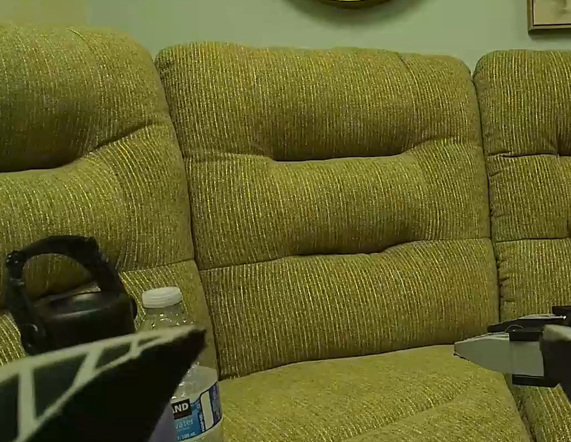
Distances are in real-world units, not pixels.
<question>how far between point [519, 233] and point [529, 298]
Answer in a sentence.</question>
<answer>Taking depth into account, point [519, 233] and point [529, 298] are 14.7 centimetres apart.</answer>
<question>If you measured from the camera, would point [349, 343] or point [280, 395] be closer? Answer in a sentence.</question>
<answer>Of point [349, 343] and point [280, 395], nearest the camera position is point [280, 395].</answer>
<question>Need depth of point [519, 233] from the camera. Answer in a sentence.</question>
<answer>The distance from the camera to point [519, 233] is 113.5 centimetres.</answer>
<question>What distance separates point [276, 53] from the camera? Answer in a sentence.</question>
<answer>Point [276, 53] sits 115.1 centimetres from the camera.</answer>
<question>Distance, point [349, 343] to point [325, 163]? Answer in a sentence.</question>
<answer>Between point [349, 343] and point [325, 163], the distance is 37.4 centimetres.</answer>
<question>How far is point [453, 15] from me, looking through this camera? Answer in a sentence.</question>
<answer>The range from the camera to point [453, 15] is 155.2 centimetres.</answer>
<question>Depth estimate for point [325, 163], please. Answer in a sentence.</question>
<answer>Measured from the camera, point [325, 163] is 113.5 centimetres away.</answer>
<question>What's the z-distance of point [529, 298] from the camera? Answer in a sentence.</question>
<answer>The distance between the lens and point [529, 298] is 108.3 centimetres.</answer>
